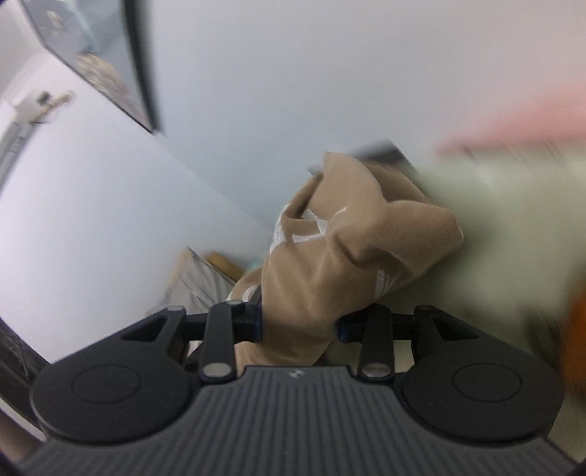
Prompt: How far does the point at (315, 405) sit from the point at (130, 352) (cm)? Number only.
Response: 4.7

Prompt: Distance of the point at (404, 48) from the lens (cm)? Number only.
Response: 26.5

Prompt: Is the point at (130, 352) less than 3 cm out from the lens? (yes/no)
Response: no

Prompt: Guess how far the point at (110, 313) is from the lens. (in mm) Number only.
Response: 1185

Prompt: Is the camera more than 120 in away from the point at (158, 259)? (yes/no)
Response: no

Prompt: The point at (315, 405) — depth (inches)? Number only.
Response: 1.8

